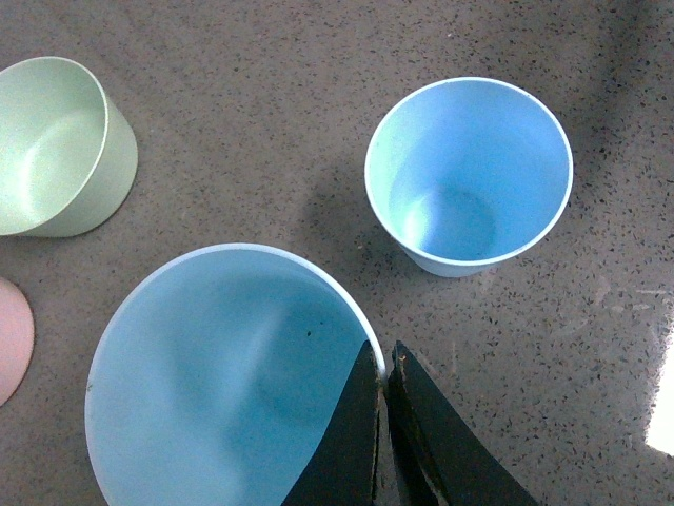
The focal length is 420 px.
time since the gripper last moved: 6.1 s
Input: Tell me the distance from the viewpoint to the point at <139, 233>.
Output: 11.1 inches
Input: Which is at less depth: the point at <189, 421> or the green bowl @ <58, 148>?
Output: The point at <189, 421>
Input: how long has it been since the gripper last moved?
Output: it's been 6.1 s since the gripper last moved.
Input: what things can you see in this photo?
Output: two blue cups, a pale green cup, part of something pink, black gripper tips
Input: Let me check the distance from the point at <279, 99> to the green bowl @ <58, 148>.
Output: 6.8 inches
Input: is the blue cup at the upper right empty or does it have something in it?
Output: the blue cup at the upper right is empty.
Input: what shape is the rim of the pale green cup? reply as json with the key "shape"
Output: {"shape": "round"}
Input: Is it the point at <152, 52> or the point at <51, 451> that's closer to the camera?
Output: The point at <51, 451>
